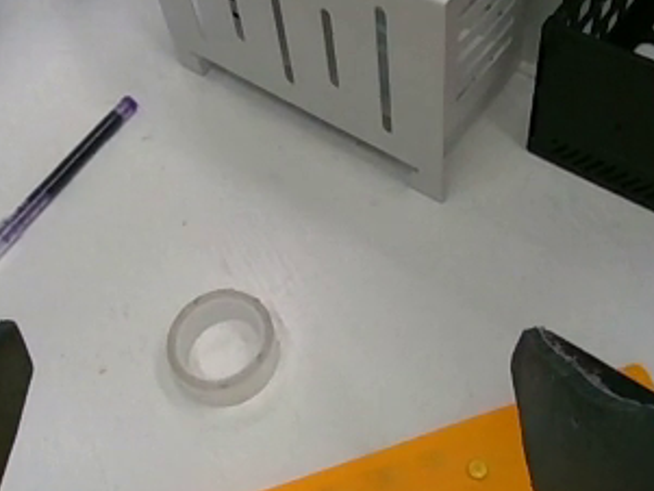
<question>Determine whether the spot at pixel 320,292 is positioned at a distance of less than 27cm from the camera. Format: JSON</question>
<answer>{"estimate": false}</answer>
